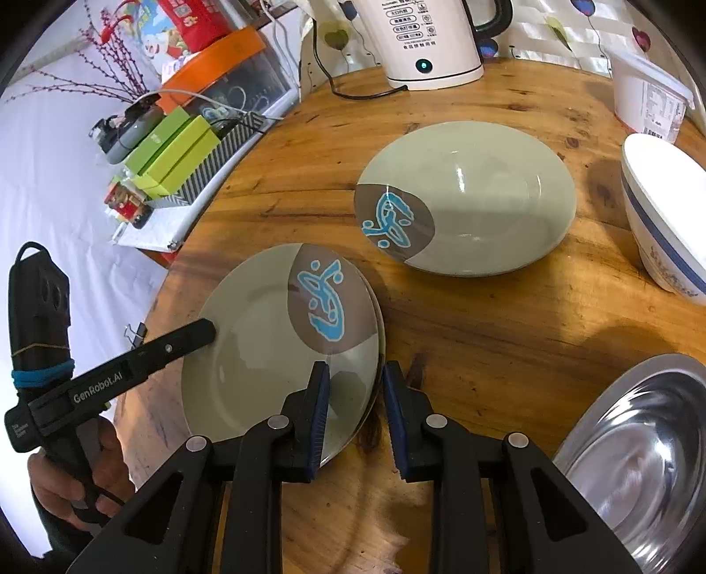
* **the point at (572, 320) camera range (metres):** 0.11
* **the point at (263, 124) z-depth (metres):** 0.43
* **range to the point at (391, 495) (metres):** 0.11
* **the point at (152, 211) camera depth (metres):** 0.52
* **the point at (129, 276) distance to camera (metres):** 0.80
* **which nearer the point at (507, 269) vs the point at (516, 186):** point at (507, 269)
